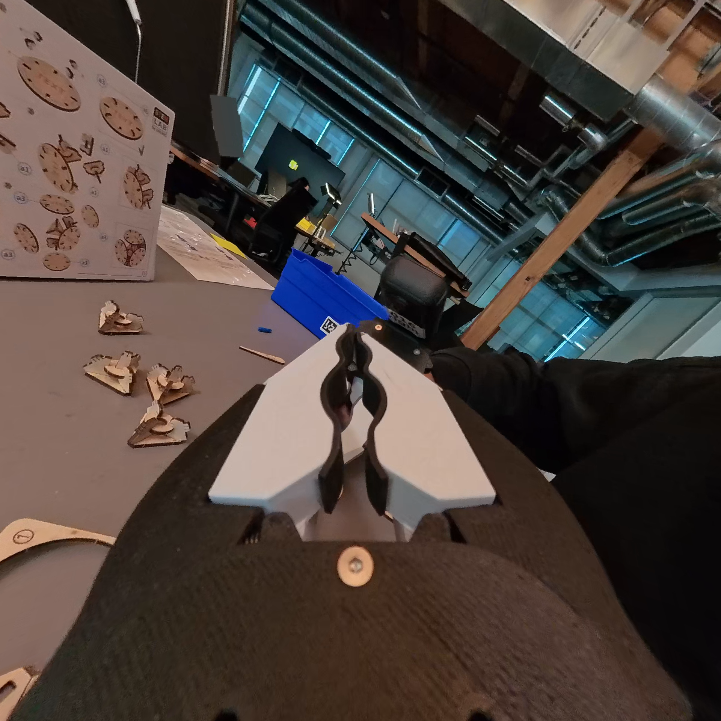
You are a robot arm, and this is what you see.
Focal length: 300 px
Depth to the point at (509, 430), please.
A. 863 millimetres
B. 397 millimetres
C. 585 millimetres
Answer: B
Quick one: depth of the point at (135, 113)?
A. 737 millimetres
B. 442 millimetres
C. 158 millimetres
D. 264 millimetres
Answer: D
nearer the camera? the point at (145, 67) or the point at (503, 315)
A. the point at (145, 67)
B. the point at (503, 315)
Answer: A
Distance, the point at (129, 131) to the point at (135, 113)? (in millimeters)
Answer: 17 millimetres
Depth ordering question: the point at (129, 131) in front of the point at (299, 386) relative to the camera?
A. Yes
B. No
Answer: B
How much is the distance from the point at (451, 103) to the point at (145, 67)?
A. 4896 millimetres
B. 7127 millimetres
Answer: A
What is the direct line distance between the point at (299, 386) and the point at (509, 430)?
A. 592 millimetres
B. 379 millimetres
C. 927 millimetres
Answer: B
What's the z-distance of the point at (451, 103) from the camera?
A. 2111 millimetres
B. 3881 millimetres
Answer: B
